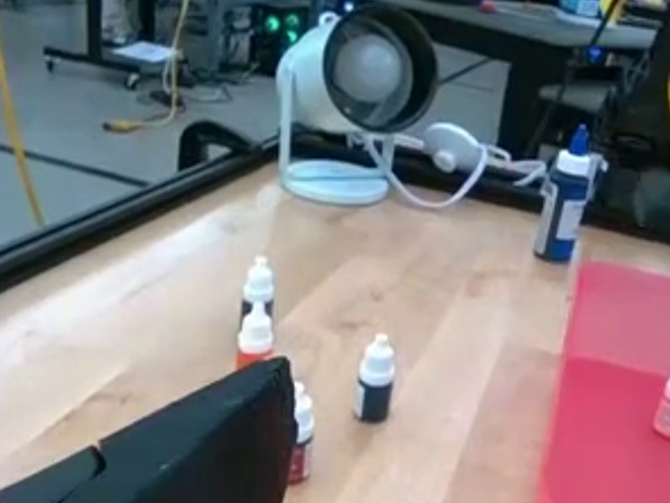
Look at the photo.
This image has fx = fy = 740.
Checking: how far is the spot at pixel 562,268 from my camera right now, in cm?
The spot at pixel 562,268 sits about 58.9 cm away.
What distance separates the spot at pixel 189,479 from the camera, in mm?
Depth: 80 mm.
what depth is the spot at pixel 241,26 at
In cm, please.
About 371.6 cm from the camera.
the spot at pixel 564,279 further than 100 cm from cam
no
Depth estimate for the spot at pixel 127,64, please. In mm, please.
Somewhere near 3678 mm.
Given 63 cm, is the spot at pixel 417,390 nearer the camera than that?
yes
